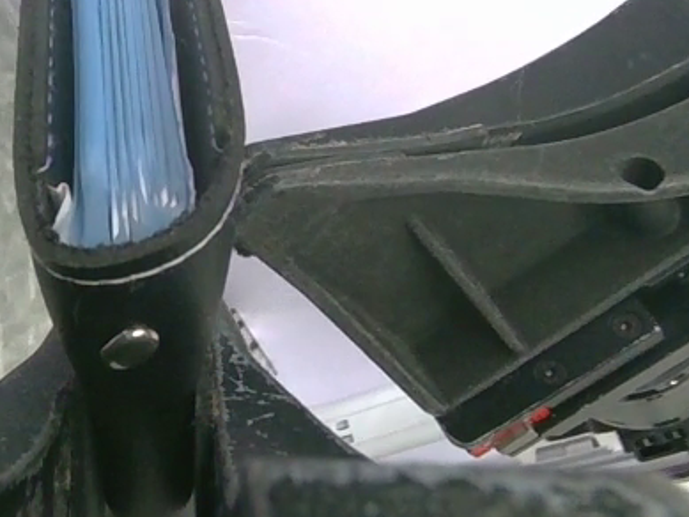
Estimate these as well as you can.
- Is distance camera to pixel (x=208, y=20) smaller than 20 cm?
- yes
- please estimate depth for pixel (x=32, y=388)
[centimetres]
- around 8.9 cm
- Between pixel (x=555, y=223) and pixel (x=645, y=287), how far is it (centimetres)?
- around 2.6 cm
